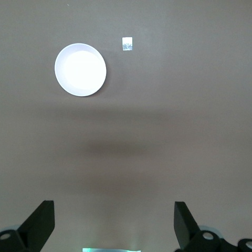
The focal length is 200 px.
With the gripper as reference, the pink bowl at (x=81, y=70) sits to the left.
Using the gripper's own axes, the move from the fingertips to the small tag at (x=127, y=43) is 0.9 centimeters to the right, 24.0 centimeters up and 35.7 centimeters forward.
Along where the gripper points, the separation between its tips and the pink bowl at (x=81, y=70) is 36.5 centimeters.
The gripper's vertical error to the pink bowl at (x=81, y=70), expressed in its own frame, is 17.6 centimeters up.
